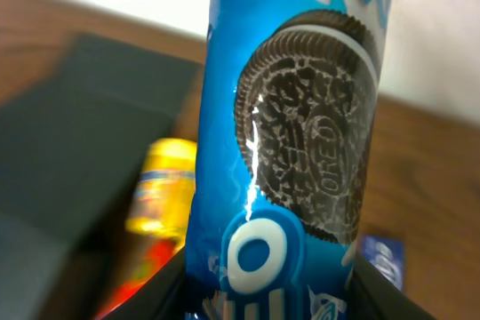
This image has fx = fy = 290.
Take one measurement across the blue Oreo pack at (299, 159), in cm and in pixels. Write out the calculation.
True size: about 4.0 cm
Edges: (198, 149), (366, 166)
Size in pixels = sqrt((366 - 198)^2 + (166 - 149)^2) = 169 px
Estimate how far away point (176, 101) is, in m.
0.358
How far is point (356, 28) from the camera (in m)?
0.064
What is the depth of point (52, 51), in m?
0.393
